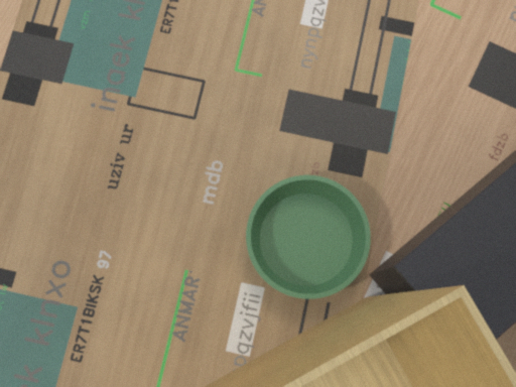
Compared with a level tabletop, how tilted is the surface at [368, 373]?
0°

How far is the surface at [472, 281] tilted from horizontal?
0°

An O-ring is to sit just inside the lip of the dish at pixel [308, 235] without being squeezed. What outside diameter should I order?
7.3 centimeters

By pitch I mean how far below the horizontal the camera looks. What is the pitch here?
79°

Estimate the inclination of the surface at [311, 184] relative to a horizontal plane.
73°

